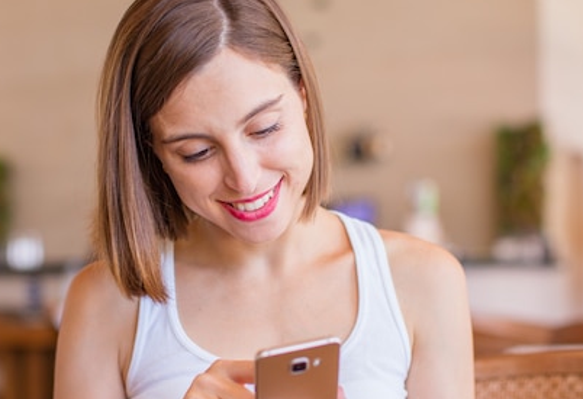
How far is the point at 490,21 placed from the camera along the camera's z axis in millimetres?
8480

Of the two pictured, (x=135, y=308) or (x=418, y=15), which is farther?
(x=418, y=15)

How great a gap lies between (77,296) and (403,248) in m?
0.41

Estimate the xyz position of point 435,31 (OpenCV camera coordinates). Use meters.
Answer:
(1.12, -1.30, 8.64)

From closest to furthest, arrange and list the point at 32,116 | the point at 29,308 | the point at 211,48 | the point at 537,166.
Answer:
1. the point at 211,48
2. the point at 29,308
3. the point at 537,166
4. the point at 32,116

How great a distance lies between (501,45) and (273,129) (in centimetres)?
747

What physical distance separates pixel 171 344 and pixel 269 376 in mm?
436

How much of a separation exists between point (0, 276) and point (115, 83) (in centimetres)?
543

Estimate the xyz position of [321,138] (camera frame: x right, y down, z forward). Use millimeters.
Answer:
(36, -74, 1361)

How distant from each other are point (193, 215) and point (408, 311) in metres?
0.31

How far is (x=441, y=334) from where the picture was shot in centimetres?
133

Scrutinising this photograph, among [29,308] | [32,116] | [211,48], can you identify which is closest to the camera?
[211,48]

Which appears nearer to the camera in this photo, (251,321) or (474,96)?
(251,321)

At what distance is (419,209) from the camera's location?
24.4ft

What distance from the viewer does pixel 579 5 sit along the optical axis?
950cm

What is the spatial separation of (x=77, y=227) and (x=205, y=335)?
848 centimetres

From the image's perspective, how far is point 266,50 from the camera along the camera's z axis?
49.6 inches

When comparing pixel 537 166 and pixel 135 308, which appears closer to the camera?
pixel 135 308

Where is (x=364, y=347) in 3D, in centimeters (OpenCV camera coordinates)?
(9, 17, 131)

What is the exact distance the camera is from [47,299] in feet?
20.7

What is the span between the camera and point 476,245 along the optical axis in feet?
27.5

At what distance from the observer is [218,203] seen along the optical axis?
1.25 meters

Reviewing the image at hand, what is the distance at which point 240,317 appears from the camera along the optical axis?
1352 mm
